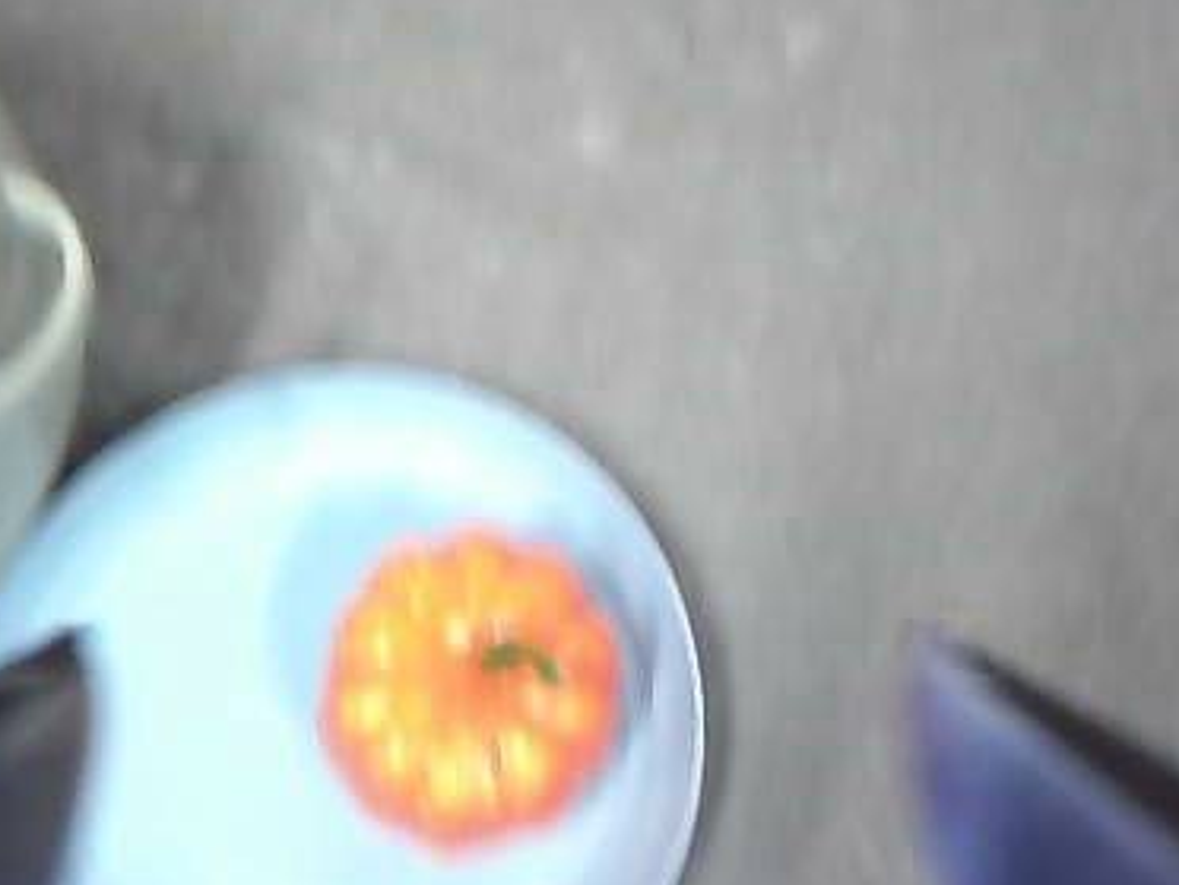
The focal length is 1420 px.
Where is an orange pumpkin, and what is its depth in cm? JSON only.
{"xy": [476, 661], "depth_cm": 36.0}
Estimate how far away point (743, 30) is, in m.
0.538
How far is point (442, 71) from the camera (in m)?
0.529
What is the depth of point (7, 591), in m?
0.402
